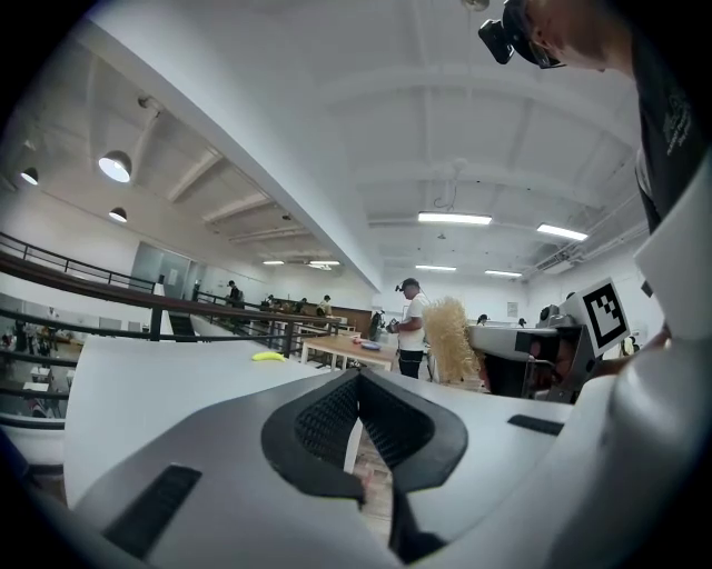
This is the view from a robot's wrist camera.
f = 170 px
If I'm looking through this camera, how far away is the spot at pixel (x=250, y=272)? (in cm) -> Close to 594.9cm.
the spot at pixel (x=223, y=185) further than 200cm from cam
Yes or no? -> Yes.
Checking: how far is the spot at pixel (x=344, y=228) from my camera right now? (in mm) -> Maybe 2896mm.
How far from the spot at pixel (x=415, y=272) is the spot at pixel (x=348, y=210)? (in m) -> approx 4.045m
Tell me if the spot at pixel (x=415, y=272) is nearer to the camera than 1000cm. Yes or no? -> Yes.
